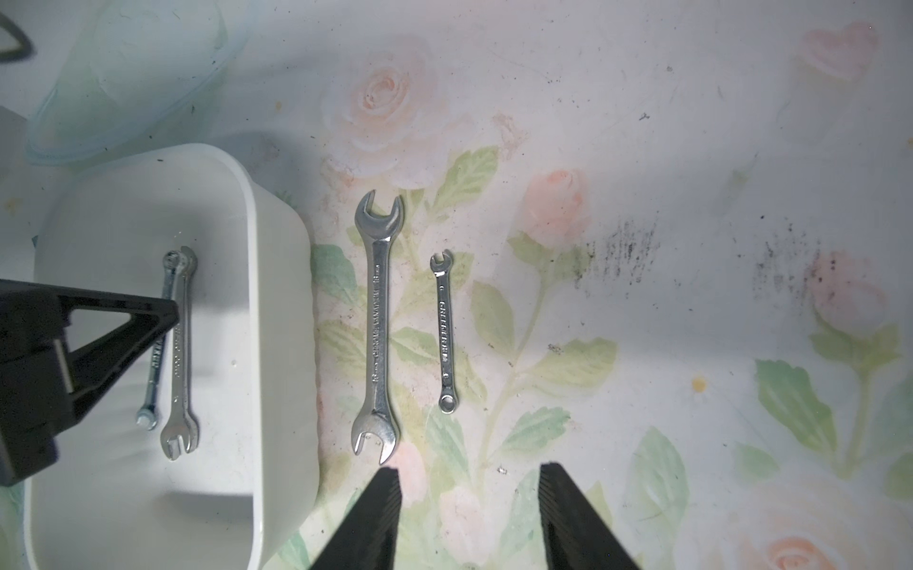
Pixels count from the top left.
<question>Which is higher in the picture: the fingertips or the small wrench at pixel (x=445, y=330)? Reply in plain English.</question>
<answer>The small wrench at pixel (x=445, y=330) is higher in the picture.</answer>
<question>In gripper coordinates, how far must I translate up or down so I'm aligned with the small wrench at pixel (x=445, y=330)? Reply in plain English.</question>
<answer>It's 30mm down in the gripper's frame.</answer>
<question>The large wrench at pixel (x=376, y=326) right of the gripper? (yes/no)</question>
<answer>no</answer>
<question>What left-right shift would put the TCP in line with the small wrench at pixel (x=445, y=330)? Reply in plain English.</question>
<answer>It comes to 10mm to the left.</answer>
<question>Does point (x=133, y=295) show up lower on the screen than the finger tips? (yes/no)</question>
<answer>No.</answer>
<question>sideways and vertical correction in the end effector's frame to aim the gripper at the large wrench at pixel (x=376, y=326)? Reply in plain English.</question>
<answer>Shift 59mm to the left and 32mm down.</answer>
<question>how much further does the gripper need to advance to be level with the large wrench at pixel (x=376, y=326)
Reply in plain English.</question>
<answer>128mm or so.</answer>
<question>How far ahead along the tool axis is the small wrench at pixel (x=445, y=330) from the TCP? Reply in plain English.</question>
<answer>The small wrench at pixel (x=445, y=330): 120mm.</answer>
